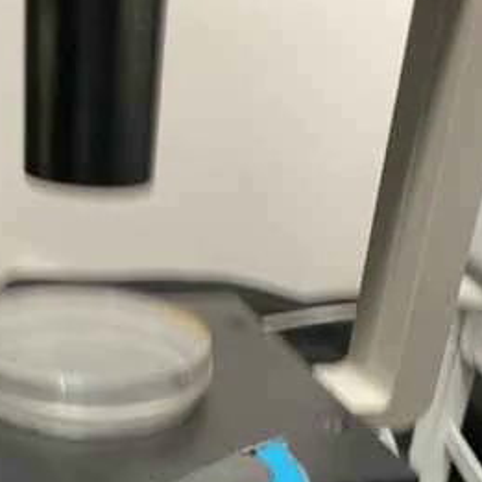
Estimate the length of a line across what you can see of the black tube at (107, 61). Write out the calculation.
Actual size ~ 4.2 cm
Edges: (26, 61), (157, 61)
Apparent size = 157 - 26 = 131 px
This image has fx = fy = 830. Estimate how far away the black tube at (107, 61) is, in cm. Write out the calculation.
Depth = focal length * actual size / apparent size = 830 * 4.2 / 131 = 26.6 cm
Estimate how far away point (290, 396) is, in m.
0.320
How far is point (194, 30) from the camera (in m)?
1.053
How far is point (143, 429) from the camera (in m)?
0.281
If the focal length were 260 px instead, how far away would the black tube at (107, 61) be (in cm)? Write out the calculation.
Depth = focal length * actual size / apparent size = 260 * 4.2 / 131 = 8.3 cm
